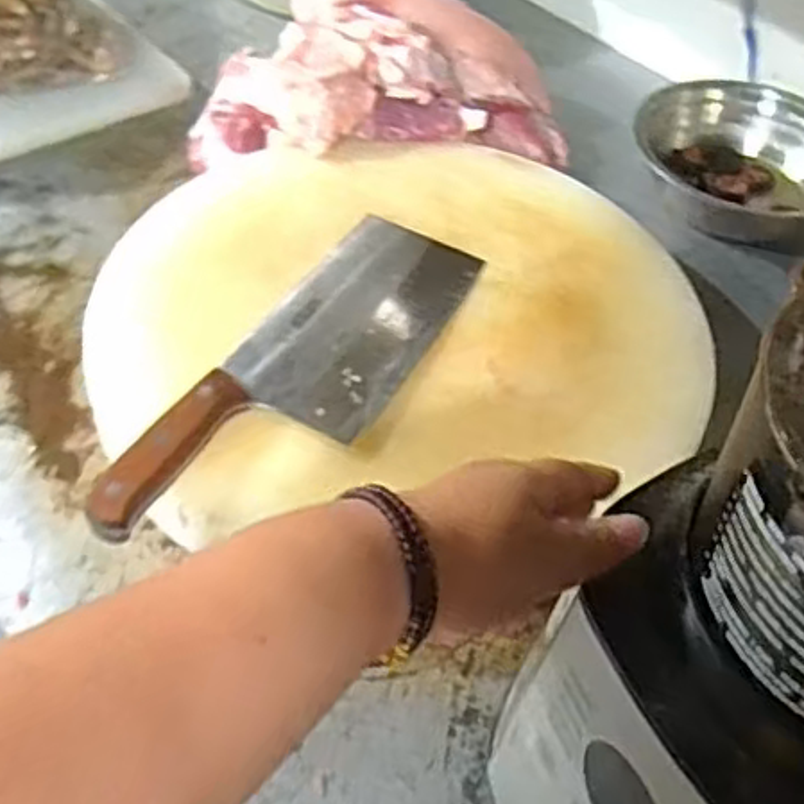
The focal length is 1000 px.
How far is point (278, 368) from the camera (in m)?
0.62
